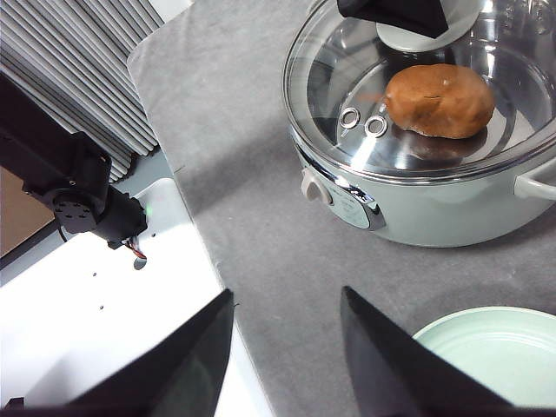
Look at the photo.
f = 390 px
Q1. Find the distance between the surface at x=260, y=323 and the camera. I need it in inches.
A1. 15.9 inches

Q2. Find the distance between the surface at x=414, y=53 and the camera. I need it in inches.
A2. 15.8 inches

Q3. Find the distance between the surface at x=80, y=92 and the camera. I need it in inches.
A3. 57.8 inches

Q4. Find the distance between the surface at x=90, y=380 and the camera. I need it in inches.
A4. 17.5 inches

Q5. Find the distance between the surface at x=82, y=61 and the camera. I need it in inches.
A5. 55.1 inches

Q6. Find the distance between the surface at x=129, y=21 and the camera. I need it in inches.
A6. 54.8 inches

